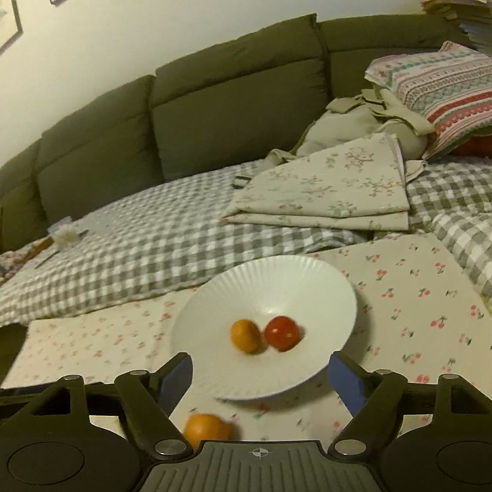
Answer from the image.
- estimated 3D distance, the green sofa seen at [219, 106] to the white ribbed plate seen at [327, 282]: 73.7 centimeters
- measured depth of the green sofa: 81.5 centimeters
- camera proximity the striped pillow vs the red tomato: the red tomato
